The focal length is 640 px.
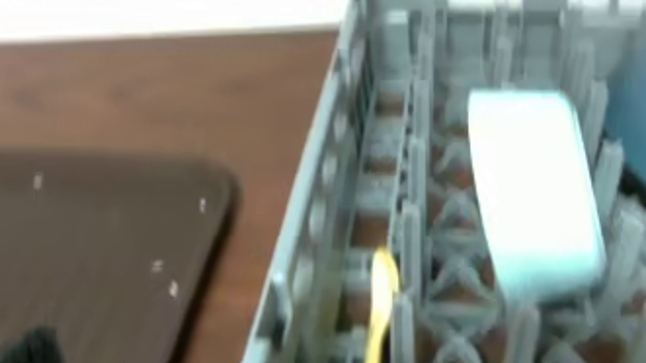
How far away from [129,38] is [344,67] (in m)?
0.329

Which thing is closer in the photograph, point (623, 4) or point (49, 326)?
point (49, 326)

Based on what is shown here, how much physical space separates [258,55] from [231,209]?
0.674ft

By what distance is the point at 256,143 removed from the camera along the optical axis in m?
0.509

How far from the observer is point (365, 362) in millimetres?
324

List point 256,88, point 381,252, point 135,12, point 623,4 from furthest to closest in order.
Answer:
1. point 135,12
2. point 256,88
3. point 623,4
4. point 381,252

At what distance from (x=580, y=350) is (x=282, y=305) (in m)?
0.173

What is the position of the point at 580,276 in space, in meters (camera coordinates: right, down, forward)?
(0.120, 0.044, 0.289)

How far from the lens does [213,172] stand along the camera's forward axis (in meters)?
0.471

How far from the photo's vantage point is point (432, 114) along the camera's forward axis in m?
0.479

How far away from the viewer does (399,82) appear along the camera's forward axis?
1.732ft

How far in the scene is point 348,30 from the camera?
0.430 meters

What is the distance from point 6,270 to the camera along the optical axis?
0.433 meters

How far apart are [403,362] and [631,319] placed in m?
0.138

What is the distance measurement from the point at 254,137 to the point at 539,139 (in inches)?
10.98

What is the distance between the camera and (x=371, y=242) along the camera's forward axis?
416mm

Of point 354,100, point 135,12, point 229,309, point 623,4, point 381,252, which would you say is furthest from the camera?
point 135,12

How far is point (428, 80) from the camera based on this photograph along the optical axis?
1.639 ft

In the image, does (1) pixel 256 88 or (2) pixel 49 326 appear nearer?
(2) pixel 49 326

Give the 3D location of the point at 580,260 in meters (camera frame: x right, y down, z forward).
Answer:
(0.118, 0.036, 0.283)

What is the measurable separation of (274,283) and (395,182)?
175mm

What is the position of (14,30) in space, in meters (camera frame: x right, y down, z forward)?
(-0.317, -0.157, 0.665)

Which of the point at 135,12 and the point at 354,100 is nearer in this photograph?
the point at 354,100
